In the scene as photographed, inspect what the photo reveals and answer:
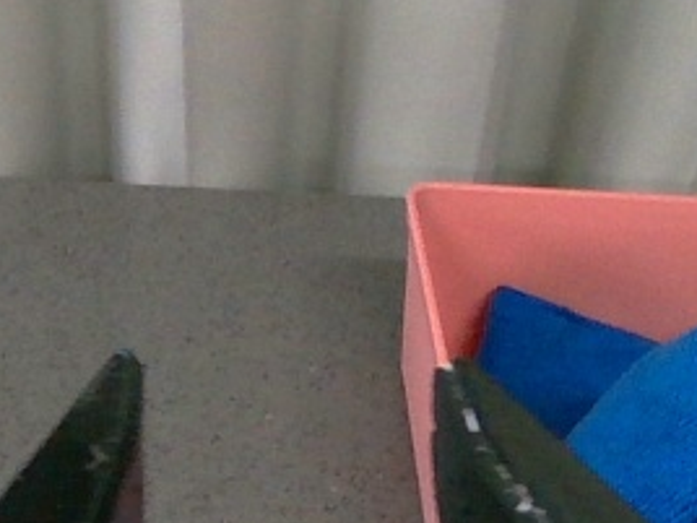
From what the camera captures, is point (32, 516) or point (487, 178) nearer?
point (32, 516)

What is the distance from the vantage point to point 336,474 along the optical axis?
1.631 feet

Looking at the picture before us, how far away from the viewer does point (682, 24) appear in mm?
649

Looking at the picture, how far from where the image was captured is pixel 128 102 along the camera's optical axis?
2.222ft

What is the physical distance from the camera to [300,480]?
19.36 inches

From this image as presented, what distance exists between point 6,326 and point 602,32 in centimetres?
42.3

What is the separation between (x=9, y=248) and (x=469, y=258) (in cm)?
28.0

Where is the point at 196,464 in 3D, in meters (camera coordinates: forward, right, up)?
(0.494, -0.072, -0.095)

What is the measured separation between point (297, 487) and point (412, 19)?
1.010ft

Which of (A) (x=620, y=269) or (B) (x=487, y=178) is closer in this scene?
(A) (x=620, y=269)

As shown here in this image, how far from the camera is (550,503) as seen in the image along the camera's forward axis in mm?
81

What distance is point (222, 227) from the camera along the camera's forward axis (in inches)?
26.02

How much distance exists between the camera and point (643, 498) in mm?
358

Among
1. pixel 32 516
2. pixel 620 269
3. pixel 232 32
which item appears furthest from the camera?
pixel 232 32

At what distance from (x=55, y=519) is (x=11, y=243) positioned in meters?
0.583

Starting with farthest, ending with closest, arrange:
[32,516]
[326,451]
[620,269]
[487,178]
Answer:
[487,178] > [620,269] > [326,451] > [32,516]

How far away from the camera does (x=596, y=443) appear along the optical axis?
1.260 ft

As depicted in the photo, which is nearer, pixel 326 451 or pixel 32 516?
pixel 32 516

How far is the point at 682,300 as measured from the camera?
56.5cm

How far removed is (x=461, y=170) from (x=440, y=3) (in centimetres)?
11.6

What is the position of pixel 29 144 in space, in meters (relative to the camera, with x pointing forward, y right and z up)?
(0.703, -0.223, 0.081)

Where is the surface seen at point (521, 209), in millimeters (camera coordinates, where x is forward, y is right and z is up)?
(529, 83, 27)

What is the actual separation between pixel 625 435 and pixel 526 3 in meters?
0.364
